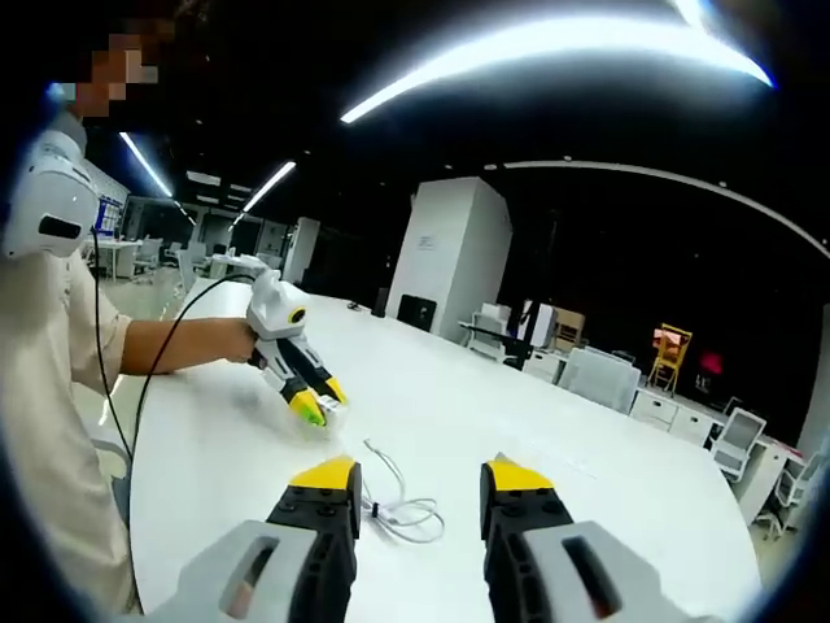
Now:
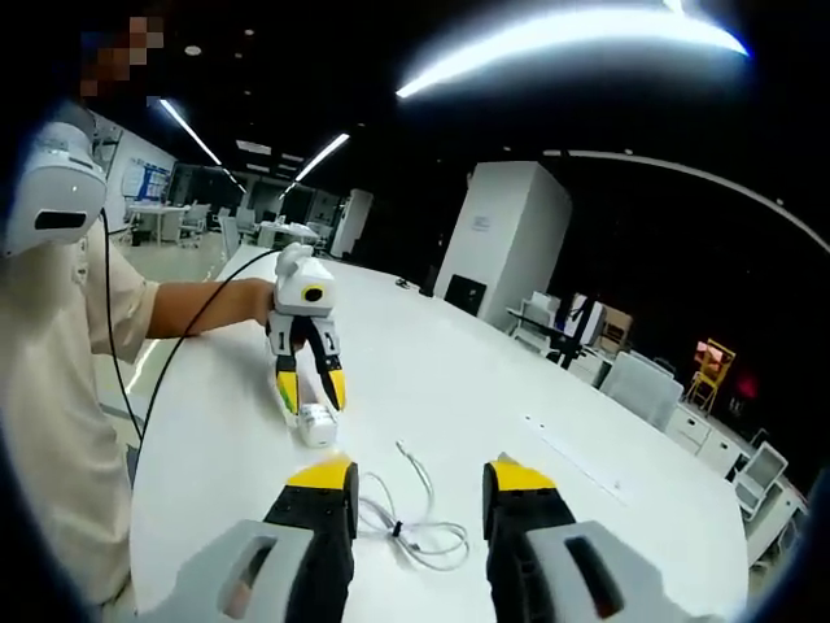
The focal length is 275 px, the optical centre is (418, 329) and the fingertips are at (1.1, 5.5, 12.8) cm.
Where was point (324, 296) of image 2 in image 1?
[305, 316]
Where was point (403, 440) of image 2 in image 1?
[370, 439]
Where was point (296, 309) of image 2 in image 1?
[277, 333]
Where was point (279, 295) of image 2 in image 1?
[264, 322]
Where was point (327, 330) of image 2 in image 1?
[305, 346]
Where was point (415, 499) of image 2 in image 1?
[389, 487]
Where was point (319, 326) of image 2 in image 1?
[297, 344]
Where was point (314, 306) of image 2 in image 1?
[294, 327]
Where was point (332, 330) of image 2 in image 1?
[308, 346]
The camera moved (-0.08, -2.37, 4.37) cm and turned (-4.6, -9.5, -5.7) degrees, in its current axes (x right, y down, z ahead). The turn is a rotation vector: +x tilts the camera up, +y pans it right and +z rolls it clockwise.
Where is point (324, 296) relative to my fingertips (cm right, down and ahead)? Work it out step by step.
In image 1: (305, 316)
Lens distortion: too large to triangulate
Estimated depth ≈ 32.3 cm
Right of the camera ≈ -11.6 cm
Down from the camera ≈ -4.0 cm
Offset = (right, down, depth) - fingertips = (-11.6, -4.0, 32.3) - (1.1, 5.5, 12.8) = (-12.7, -9.5, 19.5) cm
Between the fingers? no
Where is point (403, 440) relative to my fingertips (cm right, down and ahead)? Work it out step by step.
In image 1: (370, 439)
Lens distortion: small
With the camera's turn undone = (370, 439) rotated by (4.6, 9.5, 5.7) degrees = (408, 410)
Shift in y = 410 - 440 = -30 px
Pixels from centre = 410 - 329 = 81 px
Depth = (focal length * move down - pixels from centre * move ahead) / shift = (275 * (-2.37) - 81 * 4.37) / (-30) = (-651.75 - 353.97) / (-30) = -1005.72 / (-30) = 33.5 cm
Right of the camera ≈ -1.9 cm
Down from the camera ≈ 14.4 cm
Offset = (right, down, depth) - fingertips = (-1.9, 14.4, 33.5) - (1.1, 5.5, 12.8) = (-3.0, 8.9, 20.7) cm
Between the fingers? no
